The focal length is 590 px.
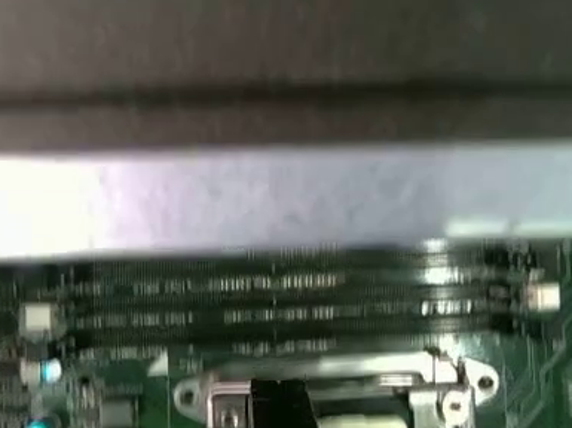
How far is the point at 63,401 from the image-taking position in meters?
0.181

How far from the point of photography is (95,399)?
0.181 m

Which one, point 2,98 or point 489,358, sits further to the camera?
point 489,358

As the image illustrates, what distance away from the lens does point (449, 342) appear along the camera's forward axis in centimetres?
19.3

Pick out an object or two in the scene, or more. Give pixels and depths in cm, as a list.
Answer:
- grey case wall (247,196): 3.9 cm
- cover (329,382): 18.6 cm

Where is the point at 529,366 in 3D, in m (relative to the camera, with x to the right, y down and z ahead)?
(0.078, 0.049, 0.198)

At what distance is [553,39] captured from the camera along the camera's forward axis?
0.130ft

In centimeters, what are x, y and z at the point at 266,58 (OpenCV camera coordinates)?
(-0.1, -1.0, 3.7)

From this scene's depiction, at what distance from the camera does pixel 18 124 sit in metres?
0.036

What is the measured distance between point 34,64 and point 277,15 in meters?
0.016

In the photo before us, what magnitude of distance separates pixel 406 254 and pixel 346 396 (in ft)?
0.154

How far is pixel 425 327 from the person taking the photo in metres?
0.192

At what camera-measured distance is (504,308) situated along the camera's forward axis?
19.3 centimetres

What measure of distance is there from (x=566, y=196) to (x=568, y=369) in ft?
0.594

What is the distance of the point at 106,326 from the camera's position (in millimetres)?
181

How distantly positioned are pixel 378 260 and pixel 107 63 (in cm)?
16.0

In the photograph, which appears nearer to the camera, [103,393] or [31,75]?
[31,75]
